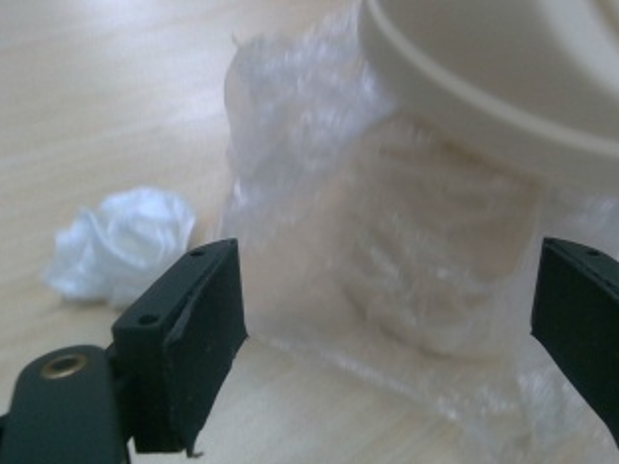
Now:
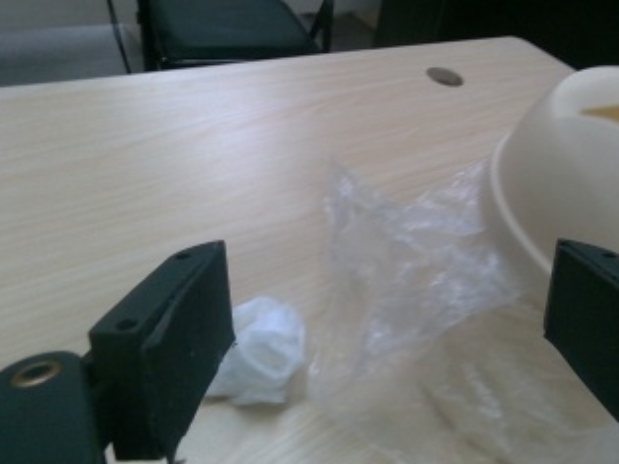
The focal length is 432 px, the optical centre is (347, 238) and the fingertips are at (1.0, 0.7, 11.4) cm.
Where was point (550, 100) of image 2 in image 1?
out of view
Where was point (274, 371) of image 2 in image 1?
[142, 258]
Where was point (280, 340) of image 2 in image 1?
[153, 225]
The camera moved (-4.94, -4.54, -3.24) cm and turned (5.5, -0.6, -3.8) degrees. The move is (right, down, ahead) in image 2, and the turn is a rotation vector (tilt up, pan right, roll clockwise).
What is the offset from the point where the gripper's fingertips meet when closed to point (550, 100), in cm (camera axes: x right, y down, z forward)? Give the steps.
Same point in image 1: out of view, so can't triangulate
Estimated depth ≈ 15.9 cm
Right of the camera = (x − centre x) × depth ÷ focal length = (550 − 347) × 15.9 ÷ 432 = 7.5 cm
Down from the camera = (y − centre y) × depth ÷ focal length = (100 − 238) × 15.9 ÷ 432 = -5.1 cm
From the fingertips = (right, down, depth) − fingertips = (7.5, -5.1, 15.9) − (1.0, 0.7, 11.4) = (6.5, -5.8, 4.5) cm
Between the fingers? no
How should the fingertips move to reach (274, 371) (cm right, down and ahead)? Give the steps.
Same point in image 1: (142, 258)
Lens distortion: small
Corrected for the turn = (142, 258) rotated by (-5.5, 0.6, 3.8) degrees = (144, 286)
Parallax in x = 144 − 274 = -130 px
Pixels from centre = 144 − 347 = -203 px
Depth = (focal length × move right − pixels from centre × move ahead) ÷ parallax = (432 × (-4.94) − (-203) × (-3.24)) ÷ (-130) = (-2134.08 − 657.72) ÷ (-130) = -2791.8 ÷ (-130) = 21.5 cm
Right of the camera = (x − centre x) × depth ÷ focal length = (274 − 347) × 21.5 ÷ 432 = -3.6 cm
Down from the camera = (y − centre y) × depth ÷ focal length = (371 − 238) × 21.5 ÷ 432 = 6.6 cm
From the fingertips = (right, down, depth) − fingertips = (-3.6, 6.6, 21.5) − (1.0, 0.7, 11.4) = (-4.6, 5.9, 10.1) cm
Between the fingers? no
